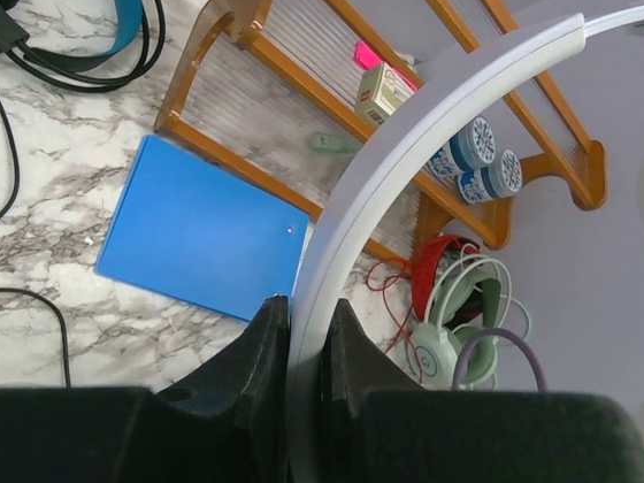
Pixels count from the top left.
depth at the spot at pixel (97,299) = 438 millimeters.
depth to the spot at pixel (155,304) = 476 millimeters.
distance between the spot at pixel (25,467) and the spot at pixel (144,66) = 519 millimeters.
